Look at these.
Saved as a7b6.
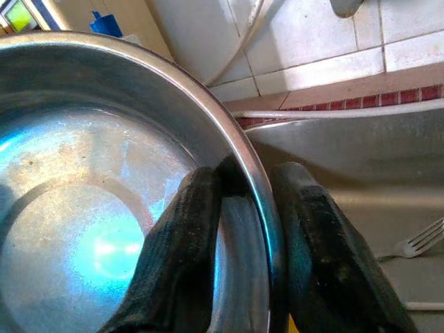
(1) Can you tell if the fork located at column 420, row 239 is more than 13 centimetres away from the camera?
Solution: Yes.
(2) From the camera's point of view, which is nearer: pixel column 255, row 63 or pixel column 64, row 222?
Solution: Pixel column 64, row 222.
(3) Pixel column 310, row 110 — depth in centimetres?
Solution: 37.1 centimetres.
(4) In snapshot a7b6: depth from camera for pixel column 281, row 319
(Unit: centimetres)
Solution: 7.1 centimetres.
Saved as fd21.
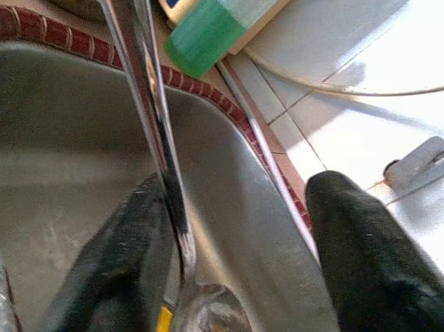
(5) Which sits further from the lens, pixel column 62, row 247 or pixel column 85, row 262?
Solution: Pixel column 62, row 247.
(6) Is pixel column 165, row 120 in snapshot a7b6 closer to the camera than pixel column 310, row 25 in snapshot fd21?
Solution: Yes.
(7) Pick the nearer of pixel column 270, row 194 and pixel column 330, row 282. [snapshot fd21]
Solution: Pixel column 330, row 282.
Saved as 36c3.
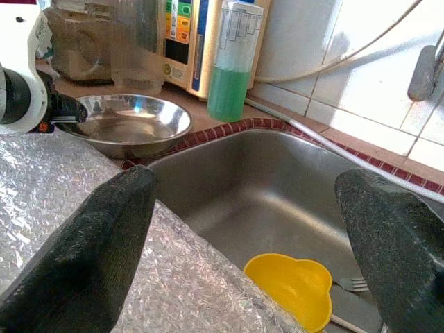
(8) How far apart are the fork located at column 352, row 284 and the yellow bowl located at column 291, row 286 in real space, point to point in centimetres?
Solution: 11.0 centimetres.
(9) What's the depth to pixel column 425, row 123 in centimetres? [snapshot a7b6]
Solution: 29.8 centimetres.
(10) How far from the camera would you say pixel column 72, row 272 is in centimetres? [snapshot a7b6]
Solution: 11.5 centimetres.
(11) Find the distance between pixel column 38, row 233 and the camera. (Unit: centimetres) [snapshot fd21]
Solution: 28.6 centimetres.
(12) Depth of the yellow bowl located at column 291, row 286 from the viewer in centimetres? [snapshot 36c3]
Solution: 34.8 centimetres.
